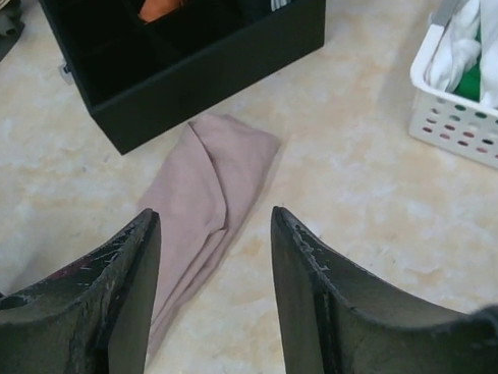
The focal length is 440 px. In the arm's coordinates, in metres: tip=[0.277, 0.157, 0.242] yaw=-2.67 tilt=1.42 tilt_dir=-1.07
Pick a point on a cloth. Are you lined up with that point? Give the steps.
Cloth: pixel (201, 194)
Where the gripper would land if lowered straight down: (268, 335)
Gap right in the picture ≈ -0.056 m
Gap up in the picture ≈ 0.124 m
Picture right, in the arm's axes = (cos(yaw), sin(yaw)) = (cos(-2.67), sin(-2.67)) = (-0.891, -0.454)
Picture up, in the arm's axes = (-sin(yaw), cos(yaw)) = (0.454, -0.891)
Move = gap right × picture right + gap up × picture up = -0.056 × (-0.891, -0.454) + 0.124 × (0.454, -0.891) = (0.106, -0.085) m
Goal = tip + move = (0.277, 0.157) + (0.106, -0.085) = (0.383, 0.072) m
Distance to move = √(0.106² + (-0.085)²) = 0.136 m
Lined up (within 0.02 m)? 0.136 ≥ 0.02, so no
